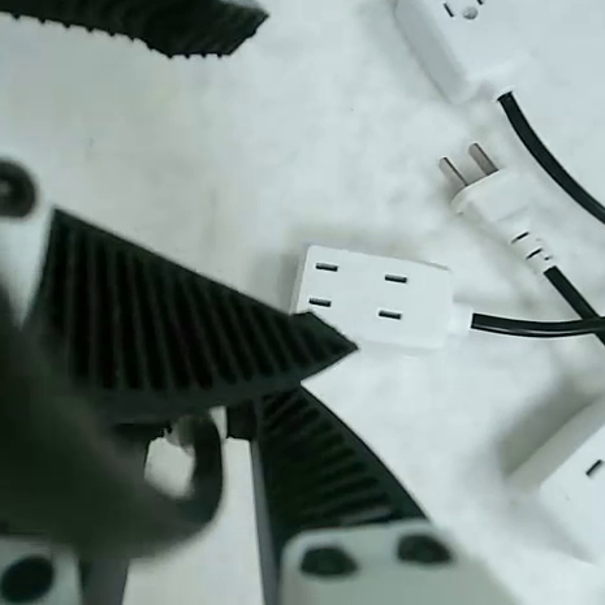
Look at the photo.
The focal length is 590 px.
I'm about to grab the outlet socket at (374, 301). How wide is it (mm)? 28 mm
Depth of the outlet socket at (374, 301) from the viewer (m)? 0.183 m
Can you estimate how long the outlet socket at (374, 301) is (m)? 0.049 m
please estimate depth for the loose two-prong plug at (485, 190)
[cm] 20.5 cm
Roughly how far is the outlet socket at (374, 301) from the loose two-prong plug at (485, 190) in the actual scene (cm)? 6.2 cm
